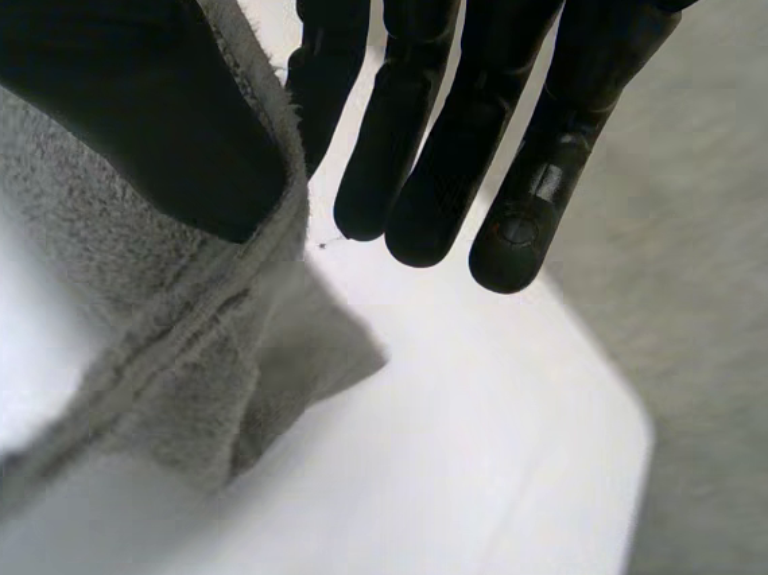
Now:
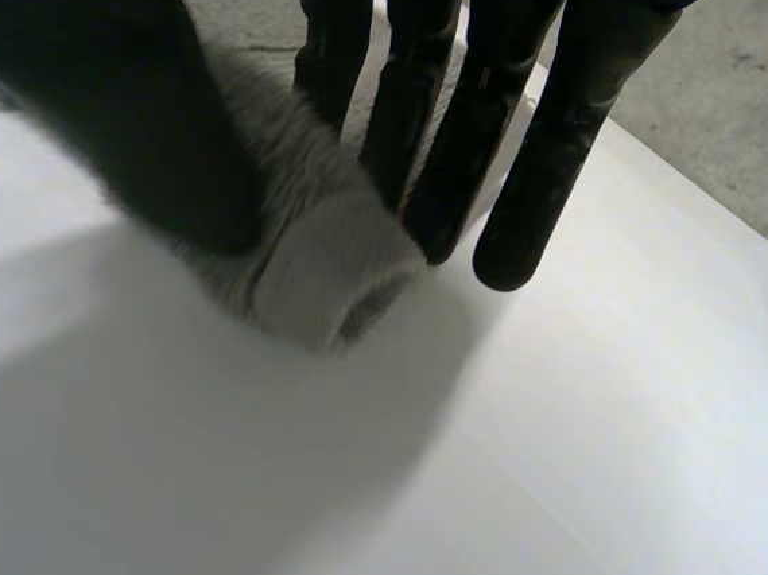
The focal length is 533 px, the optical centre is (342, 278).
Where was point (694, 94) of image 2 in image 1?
[568, 260]
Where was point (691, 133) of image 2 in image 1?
[562, 286]
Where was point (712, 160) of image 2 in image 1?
[572, 309]
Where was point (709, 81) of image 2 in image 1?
[579, 254]
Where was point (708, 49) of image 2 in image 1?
[582, 232]
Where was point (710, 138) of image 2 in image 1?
[574, 293]
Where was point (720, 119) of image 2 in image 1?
[582, 282]
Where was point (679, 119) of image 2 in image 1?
[556, 273]
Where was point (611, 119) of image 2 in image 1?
hidden
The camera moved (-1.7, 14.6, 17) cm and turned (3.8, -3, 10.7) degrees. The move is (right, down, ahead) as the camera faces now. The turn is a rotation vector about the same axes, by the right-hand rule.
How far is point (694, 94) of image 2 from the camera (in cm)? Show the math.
Match in image 1: (568, 260)
Lens distortion: small
Without the rotation = (568, 260) rotated by (-3.8, 3, -10.7) degrees = (597, 250)
Shift in y = 250 - 94 = 156 px
Pixels from centre = 250 - 278 = -28 px
Depth = (focal length * move down - pixels from centre * move ahead) / shift = (533 * 14.6 - (-28) * 17) / 156 = (7781.8 - (-476)) / 156 = 8257.8 / 156 = 52.9 cm
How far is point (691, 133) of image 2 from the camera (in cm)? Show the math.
Match in image 1: (562, 286)
Lens distortion: small
Without the rotation = (562, 286) rotated by (-3.8, 3, -10.7) degrees = (596, 277)
Shift in y = 277 - 133 = 144 px
Pixels from centre = 277 - 278 = -1 px
Depth = (focal length * move down - pixels from centre * move ahead) / shift = (533 * 14.6 - (-1) * 17) / 144 = (7781.8 - (-17)) / 144 = 7798.8 / 144 = 54.2 cm
